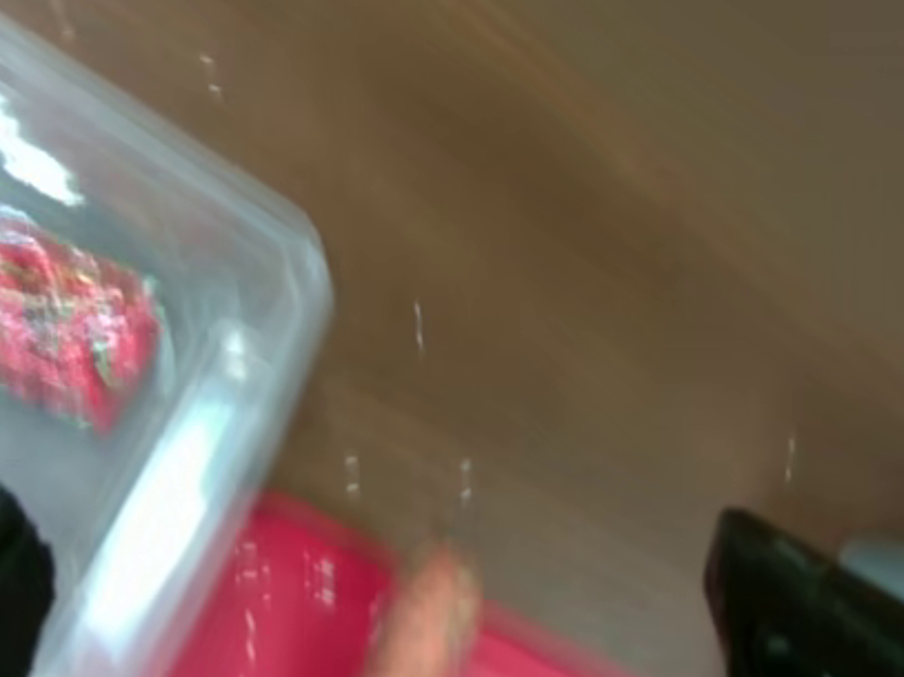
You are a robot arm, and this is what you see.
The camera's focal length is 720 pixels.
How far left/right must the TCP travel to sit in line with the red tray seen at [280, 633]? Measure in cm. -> 4.0 centimetres to the left
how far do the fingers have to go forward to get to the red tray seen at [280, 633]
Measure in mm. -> Approximately 132 millimetres
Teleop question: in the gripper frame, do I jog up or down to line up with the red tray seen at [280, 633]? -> Down
